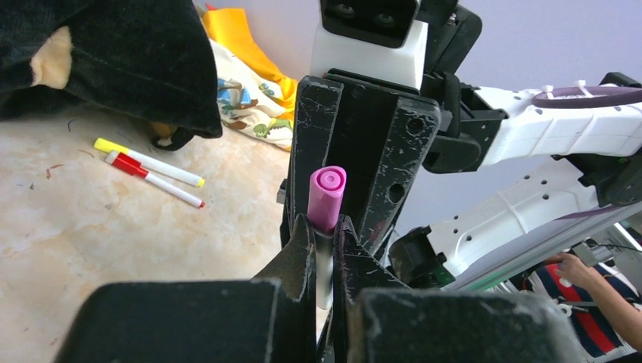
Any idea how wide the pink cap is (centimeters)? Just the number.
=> 1.2
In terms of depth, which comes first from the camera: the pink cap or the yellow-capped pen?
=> pink cap
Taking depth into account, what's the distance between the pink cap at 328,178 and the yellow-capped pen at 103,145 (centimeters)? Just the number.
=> 32.1
